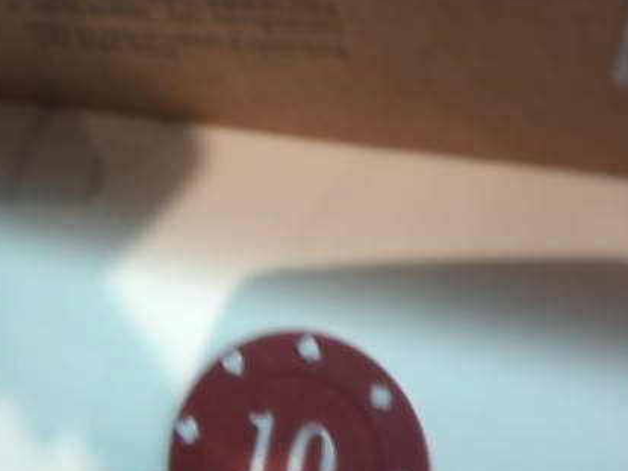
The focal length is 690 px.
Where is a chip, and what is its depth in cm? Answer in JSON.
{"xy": [300, 459], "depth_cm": 10.1}
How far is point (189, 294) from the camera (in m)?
0.117
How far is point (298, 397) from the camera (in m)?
0.104
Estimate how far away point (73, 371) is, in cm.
11.9
